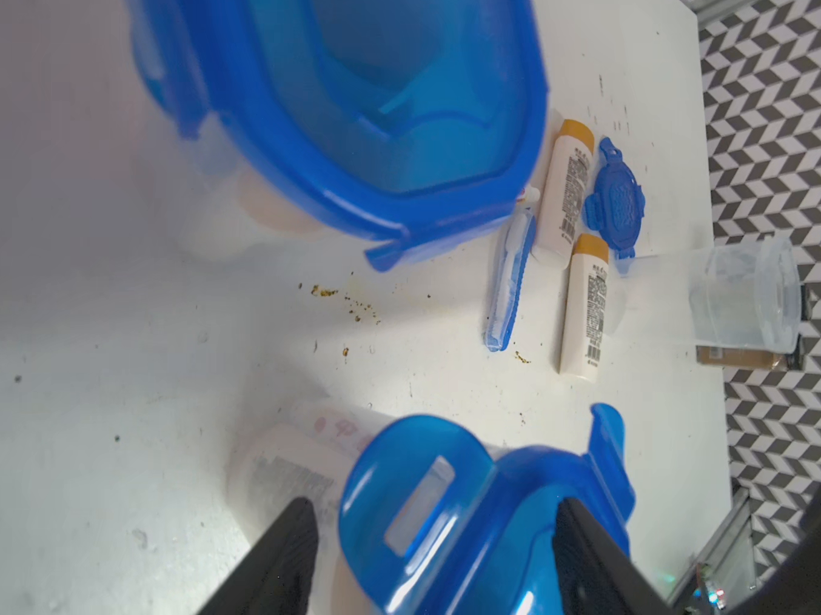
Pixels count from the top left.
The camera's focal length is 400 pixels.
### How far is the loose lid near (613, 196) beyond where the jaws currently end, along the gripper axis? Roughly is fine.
33 cm in the pointing direction.

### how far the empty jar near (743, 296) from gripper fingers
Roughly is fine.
I'd put it at 32 cm.

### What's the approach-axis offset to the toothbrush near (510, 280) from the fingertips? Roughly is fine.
21 cm forward.

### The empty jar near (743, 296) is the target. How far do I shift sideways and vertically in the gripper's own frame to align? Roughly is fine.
Aligning the claw with the empty jar near (743, 296) in gripper coordinates takes 24 cm to the right and 6 cm down.

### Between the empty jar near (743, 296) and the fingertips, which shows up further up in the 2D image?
The empty jar near (743, 296) is further up in the 2D image.

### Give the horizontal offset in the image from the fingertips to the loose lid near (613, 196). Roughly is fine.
Approximately 19 cm to the right.

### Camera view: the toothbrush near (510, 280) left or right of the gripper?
Right, no doubt.

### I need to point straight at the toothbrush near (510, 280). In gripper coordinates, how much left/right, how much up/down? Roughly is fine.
Move 7 cm to the right and 5 cm down.

